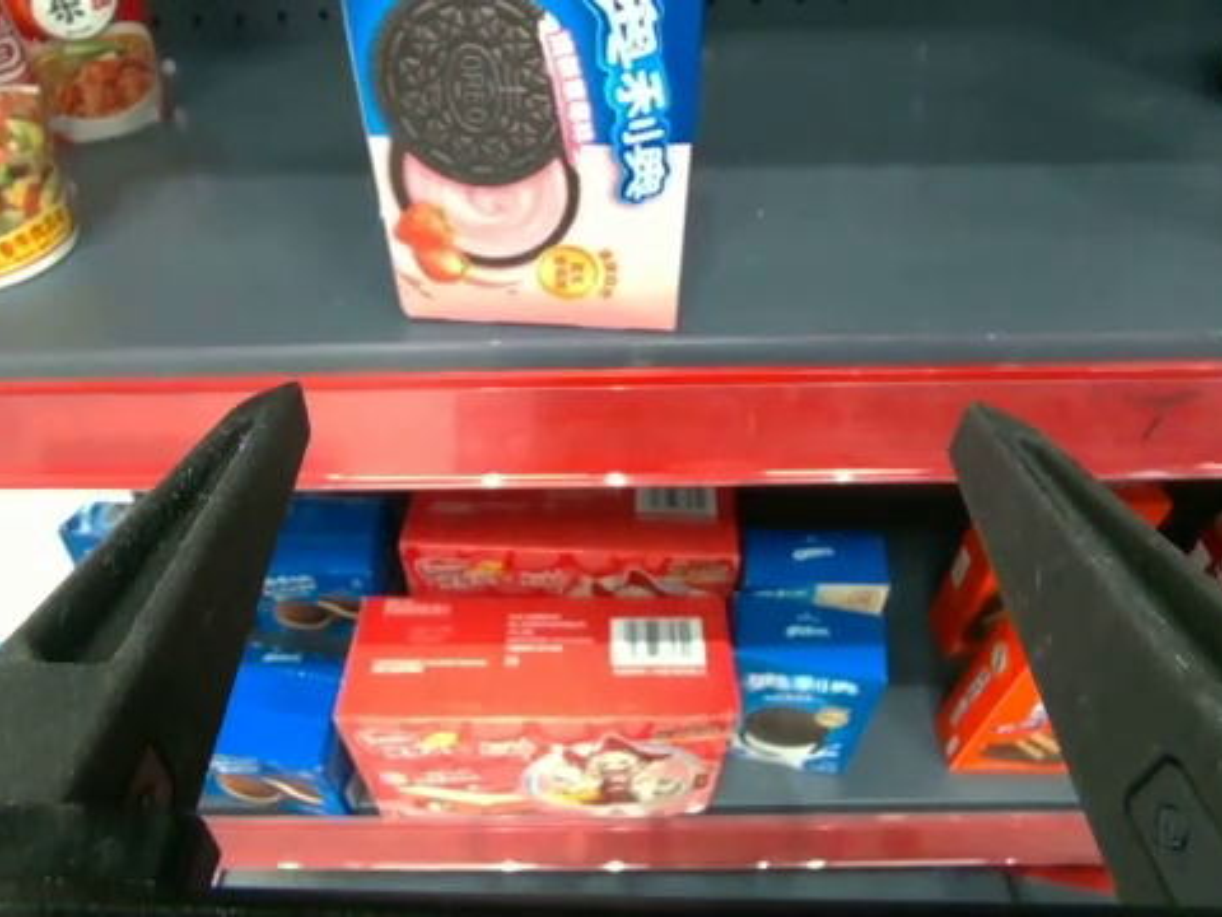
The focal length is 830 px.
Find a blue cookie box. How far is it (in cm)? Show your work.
Location: (826, 569)
Edges: (745, 567), (887, 573)
Span in the image = √((887 − 745)² + (573 − 567)²) = 142 px
Physical span ≈ 8.8 cm
Distance = focal length × physical span ÷ span in the image = 830 × 8.8 ÷ 142 = 51.4 cm
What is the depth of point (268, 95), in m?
0.397
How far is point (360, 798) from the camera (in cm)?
56.5
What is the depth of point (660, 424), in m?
0.256
